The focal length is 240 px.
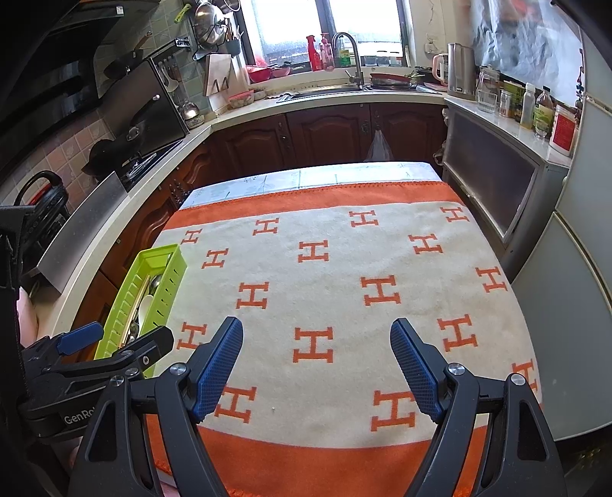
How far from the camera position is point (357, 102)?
2.668ft

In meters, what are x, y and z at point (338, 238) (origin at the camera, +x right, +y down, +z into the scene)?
(0.034, -0.039, 0.372)

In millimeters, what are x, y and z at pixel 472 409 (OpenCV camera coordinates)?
(50, 47, 52)

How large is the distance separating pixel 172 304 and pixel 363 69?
4.933ft

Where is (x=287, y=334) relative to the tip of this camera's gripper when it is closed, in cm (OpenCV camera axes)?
(-3.6, 5.0, 14.7)

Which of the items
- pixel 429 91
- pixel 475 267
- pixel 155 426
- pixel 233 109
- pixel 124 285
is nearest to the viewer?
pixel 155 426

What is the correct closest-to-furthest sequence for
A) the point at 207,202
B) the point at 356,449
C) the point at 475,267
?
the point at 356,449, the point at 475,267, the point at 207,202

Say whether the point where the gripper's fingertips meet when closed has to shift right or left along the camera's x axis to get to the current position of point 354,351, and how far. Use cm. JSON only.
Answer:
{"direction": "right", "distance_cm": 4.2}

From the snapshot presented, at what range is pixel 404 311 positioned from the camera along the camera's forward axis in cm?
27.0

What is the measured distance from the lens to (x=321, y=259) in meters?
0.349

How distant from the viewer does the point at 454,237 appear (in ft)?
1.095

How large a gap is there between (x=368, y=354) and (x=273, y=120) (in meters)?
0.993

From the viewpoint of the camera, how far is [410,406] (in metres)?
0.194

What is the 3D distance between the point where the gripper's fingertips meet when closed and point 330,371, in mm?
136

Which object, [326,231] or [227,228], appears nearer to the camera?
[326,231]

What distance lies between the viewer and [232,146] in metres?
0.963

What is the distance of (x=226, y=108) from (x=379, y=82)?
857mm

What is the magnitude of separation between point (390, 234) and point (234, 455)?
1.231ft

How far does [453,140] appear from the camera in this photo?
811 millimetres

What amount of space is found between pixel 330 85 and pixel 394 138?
24.85 inches

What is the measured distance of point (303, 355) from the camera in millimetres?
255

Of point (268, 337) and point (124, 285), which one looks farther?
point (124, 285)

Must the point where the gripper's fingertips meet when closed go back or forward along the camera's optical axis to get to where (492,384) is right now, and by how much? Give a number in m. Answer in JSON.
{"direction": "back", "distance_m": 0.066}

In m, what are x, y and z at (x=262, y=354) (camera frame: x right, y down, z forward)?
(-0.065, 0.109, 0.262)

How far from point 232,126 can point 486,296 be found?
3.606 ft

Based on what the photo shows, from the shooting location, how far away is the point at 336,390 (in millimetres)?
222
